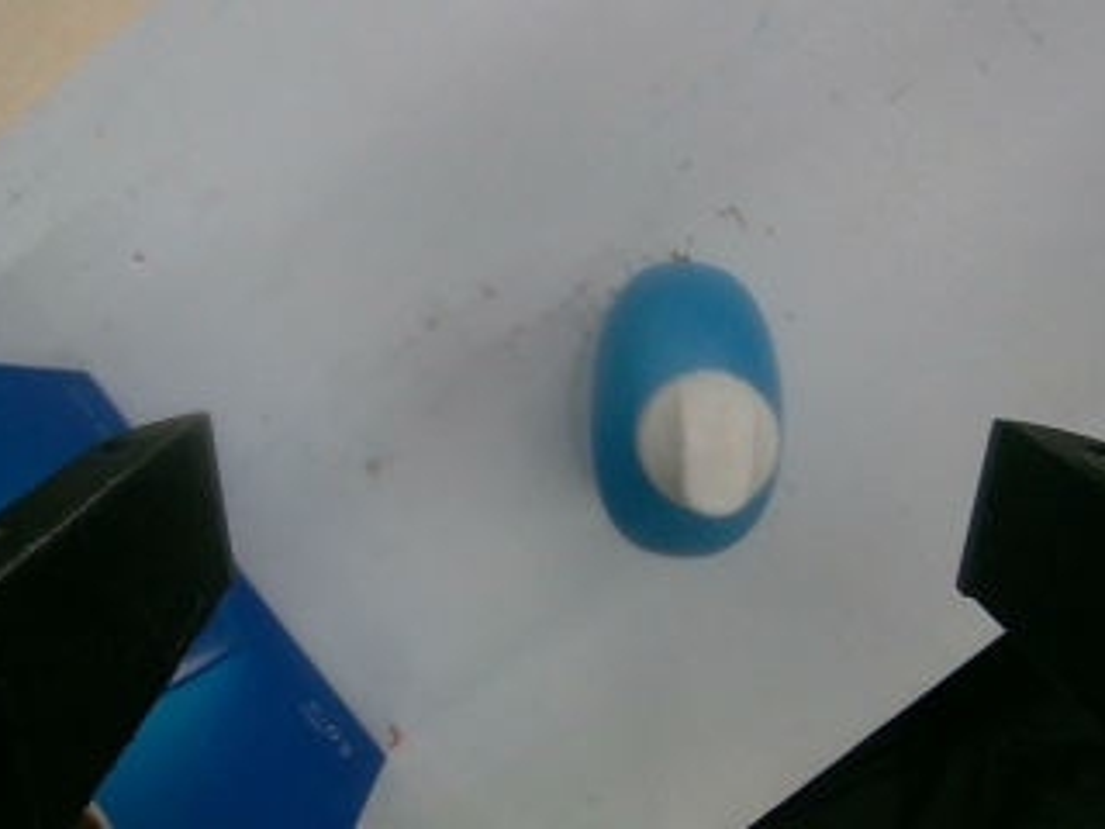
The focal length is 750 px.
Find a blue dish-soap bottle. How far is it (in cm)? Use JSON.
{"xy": [688, 392], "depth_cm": 17.7}
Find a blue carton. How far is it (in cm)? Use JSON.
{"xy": [250, 754], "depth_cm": 28.8}
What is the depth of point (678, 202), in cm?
36.0
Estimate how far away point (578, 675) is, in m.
0.370
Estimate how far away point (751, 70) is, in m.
0.356
